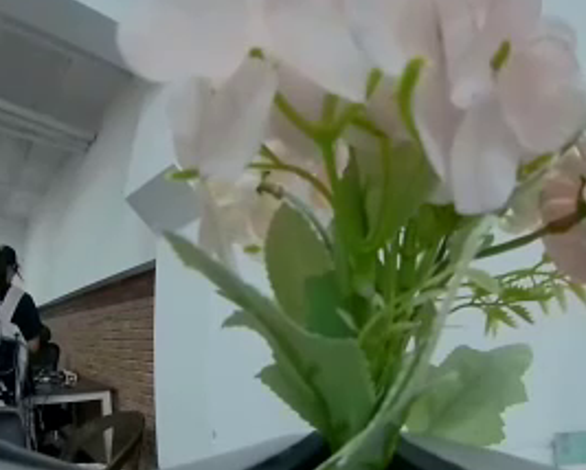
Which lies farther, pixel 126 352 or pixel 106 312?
pixel 106 312

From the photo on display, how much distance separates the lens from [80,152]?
3.193m

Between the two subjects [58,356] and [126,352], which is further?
[58,356]

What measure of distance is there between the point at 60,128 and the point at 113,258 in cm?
186.1

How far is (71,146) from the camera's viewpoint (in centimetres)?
310.7

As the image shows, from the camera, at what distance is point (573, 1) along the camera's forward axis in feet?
1.701

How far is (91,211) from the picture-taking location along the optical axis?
250.3cm

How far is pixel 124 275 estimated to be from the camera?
187.9cm

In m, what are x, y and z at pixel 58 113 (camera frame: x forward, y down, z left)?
(3.066, -1.262, 2.412)

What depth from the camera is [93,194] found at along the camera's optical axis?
2565 millimetres

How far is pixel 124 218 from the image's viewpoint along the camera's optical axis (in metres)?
1.951

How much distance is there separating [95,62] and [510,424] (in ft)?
11.338

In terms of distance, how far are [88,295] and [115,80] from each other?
1842 mm

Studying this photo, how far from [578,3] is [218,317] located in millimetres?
1314

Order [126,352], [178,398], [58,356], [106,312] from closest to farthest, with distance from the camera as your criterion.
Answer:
[178,398] → [126,352] → [106,312] → [58,356]

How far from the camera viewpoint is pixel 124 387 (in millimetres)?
1851

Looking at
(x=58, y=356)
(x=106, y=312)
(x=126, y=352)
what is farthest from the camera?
(x=58, y=356)

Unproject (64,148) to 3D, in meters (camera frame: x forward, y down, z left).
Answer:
(3.133, -0.908, 2.339)

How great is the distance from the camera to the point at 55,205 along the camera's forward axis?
12.160 ft

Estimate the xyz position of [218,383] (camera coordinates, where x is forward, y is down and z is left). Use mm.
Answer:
(997, 466, 249)

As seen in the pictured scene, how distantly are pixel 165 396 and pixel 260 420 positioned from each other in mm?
395

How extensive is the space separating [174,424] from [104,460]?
1401mm
